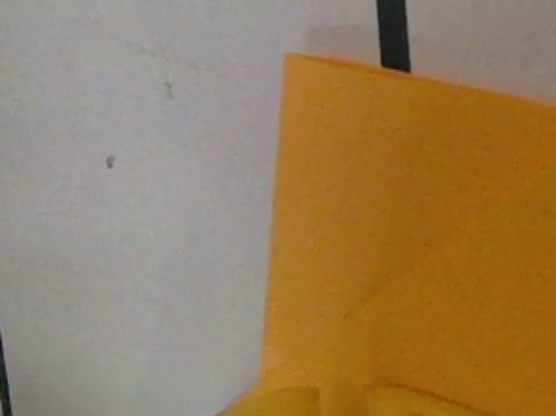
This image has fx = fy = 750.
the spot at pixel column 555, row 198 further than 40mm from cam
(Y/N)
Y
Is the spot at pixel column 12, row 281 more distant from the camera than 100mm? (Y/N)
Y
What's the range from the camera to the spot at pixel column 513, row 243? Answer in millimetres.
~74mm
